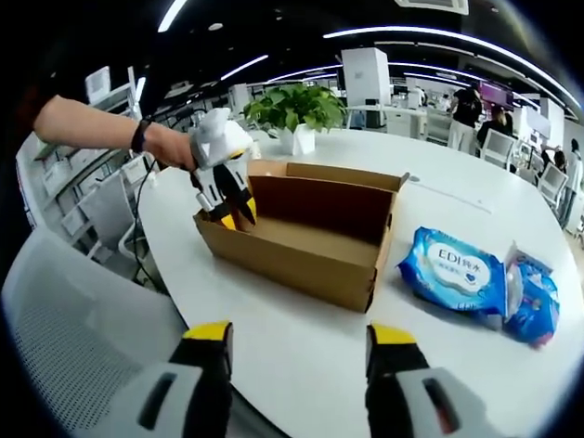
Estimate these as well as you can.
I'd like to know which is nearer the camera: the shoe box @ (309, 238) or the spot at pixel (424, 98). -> shoe box @ (309, 238)
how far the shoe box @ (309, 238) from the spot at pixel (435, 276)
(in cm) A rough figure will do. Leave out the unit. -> 21
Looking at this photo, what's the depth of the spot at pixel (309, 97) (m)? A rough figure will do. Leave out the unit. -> 0.60
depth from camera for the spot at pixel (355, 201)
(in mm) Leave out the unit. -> 300
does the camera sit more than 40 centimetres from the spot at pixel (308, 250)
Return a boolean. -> False
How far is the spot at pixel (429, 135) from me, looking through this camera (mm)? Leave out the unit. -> 2230
